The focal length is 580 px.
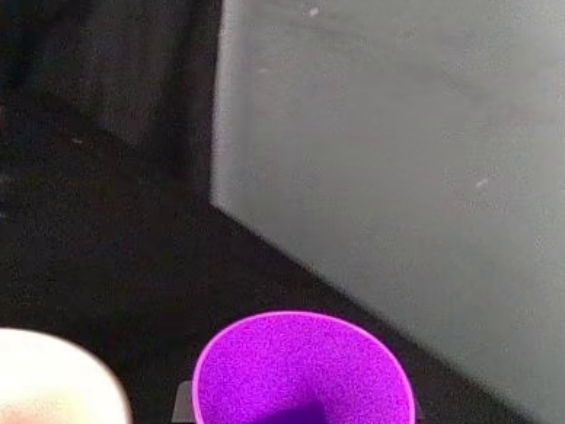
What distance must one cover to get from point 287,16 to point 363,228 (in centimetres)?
34.7

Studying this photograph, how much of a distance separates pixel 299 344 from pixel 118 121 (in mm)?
873

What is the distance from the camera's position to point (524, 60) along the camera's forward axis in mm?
654

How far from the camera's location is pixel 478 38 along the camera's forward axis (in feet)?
2.247

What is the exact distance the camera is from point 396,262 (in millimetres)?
841

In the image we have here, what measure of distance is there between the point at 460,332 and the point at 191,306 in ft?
1.512

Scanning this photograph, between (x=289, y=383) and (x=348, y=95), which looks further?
(x=348, y=95)

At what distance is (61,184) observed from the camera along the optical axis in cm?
60.3

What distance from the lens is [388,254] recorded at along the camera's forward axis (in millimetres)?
847

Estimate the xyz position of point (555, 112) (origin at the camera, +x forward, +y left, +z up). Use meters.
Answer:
(0.645, -0.302, 0.110)

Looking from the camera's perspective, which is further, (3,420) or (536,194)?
(536,194)

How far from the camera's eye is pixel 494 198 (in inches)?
28.20

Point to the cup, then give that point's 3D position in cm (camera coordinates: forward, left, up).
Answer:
(302, 415), at (16.6, -0.5, -5.8)

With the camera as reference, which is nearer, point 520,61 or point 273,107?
point 520,61

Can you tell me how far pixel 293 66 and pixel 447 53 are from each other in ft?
0.859

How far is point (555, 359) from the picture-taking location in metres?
0.710

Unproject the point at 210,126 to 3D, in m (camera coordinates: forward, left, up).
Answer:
(0.930, 0.118, 0.141)

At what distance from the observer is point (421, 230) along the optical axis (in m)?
0.798
